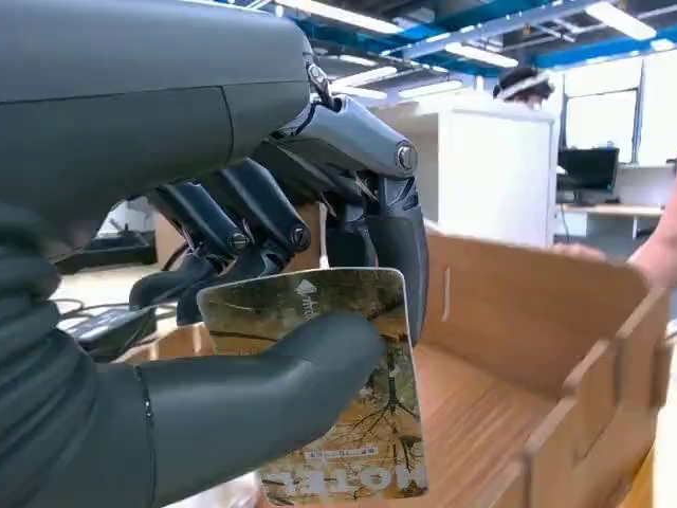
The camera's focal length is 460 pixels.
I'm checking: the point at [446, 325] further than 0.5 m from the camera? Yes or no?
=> no
